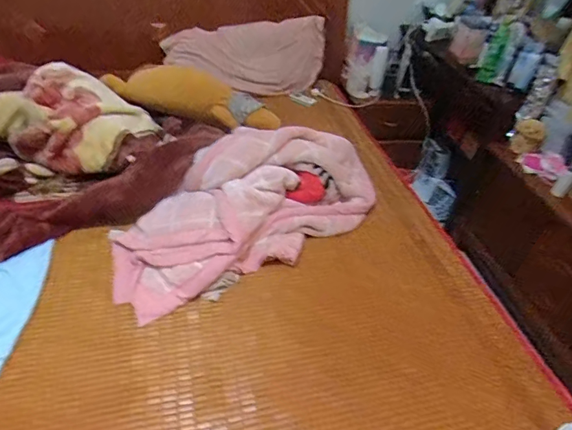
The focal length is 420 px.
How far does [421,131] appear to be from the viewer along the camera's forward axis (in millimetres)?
2505

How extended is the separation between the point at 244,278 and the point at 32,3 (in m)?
1.57

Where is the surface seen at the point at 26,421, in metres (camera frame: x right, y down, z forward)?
(-0.497, 0.394, 0.810)

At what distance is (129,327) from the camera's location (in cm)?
96.9

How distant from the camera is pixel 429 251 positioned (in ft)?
4.23

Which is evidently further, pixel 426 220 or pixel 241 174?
pixel 426 220

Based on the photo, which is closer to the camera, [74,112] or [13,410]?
[13,410]

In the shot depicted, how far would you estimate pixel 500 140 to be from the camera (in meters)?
1.84

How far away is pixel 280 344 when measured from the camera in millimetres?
981

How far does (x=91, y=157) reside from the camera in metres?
1.30

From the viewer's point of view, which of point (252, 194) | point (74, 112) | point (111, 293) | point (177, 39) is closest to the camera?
point (111, 293)

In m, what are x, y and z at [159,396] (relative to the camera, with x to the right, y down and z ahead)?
(-0.259, 0.372, 0.867)

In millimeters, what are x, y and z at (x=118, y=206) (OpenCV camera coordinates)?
(-497, -26, 1256)

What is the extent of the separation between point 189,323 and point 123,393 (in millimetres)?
198

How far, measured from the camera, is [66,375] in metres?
0.89

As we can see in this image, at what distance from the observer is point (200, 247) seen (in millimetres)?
1086

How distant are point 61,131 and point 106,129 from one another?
0.13 m

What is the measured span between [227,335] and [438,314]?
1.881ft

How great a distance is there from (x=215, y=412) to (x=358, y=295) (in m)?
0.51

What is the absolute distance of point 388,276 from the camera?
47.81 inches

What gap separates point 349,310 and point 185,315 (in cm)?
43.4

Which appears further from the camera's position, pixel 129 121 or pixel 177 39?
pixel 177 39

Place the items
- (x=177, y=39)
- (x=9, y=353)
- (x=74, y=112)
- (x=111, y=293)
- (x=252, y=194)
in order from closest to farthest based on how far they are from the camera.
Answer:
(x=9, y=353), (x=111, y=293), (x=252, y=194), (x=74, y=112), (x=177, y=39)
